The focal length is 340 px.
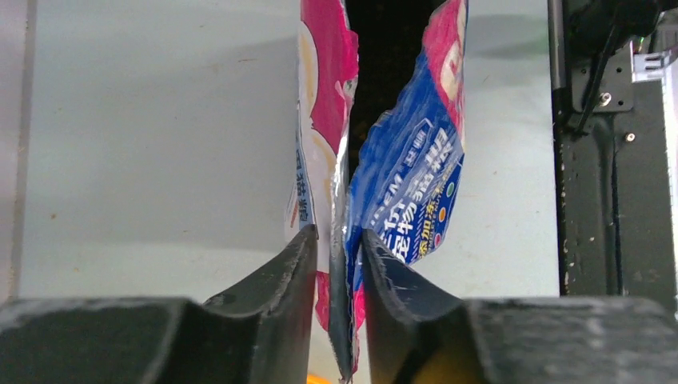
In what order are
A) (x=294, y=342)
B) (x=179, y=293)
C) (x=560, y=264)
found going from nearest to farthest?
(x=294, y=342) < (x=560, y=264) < (x=179, y=293)

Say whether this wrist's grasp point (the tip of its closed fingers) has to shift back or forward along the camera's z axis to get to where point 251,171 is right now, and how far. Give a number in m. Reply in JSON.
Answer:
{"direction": "forward", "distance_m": 0.299}

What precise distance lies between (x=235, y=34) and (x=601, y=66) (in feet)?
1.504

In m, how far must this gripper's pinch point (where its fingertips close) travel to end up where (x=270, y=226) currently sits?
0.307

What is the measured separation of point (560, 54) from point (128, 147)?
1.891ft

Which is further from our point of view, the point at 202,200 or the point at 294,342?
the point at 202,200

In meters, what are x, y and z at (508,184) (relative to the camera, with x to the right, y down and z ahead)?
(0.205, -0.010, 0.421)

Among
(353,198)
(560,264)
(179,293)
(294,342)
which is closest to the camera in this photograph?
(294,342)

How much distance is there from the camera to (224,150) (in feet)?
1.489

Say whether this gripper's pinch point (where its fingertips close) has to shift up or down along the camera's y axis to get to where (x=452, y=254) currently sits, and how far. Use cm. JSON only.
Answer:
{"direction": "down", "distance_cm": 5.7}

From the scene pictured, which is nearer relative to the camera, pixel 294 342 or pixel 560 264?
pixel 294 342

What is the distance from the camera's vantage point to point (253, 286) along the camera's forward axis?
0.274ft

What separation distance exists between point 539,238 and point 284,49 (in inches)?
15.85

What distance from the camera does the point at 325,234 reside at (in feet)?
0.448

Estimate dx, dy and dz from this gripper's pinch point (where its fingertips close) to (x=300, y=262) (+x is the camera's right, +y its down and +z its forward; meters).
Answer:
(-0.010, 0.003, -0.047)

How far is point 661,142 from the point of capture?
0.405 meters

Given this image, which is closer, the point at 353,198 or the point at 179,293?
the point at 353,198

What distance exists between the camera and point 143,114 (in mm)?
468

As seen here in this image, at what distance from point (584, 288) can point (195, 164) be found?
507mm

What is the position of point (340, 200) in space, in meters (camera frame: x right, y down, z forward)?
(0.000, 0.003, 0.137)

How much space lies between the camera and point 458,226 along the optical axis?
16.62 inches

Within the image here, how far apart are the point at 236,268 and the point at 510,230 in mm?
346

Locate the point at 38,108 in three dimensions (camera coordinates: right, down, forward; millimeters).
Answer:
(-430, -120, 483)

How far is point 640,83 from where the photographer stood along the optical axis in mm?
412

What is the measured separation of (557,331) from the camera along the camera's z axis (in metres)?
0.032

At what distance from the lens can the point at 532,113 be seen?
0.425 metres

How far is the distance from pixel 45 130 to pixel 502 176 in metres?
0.623
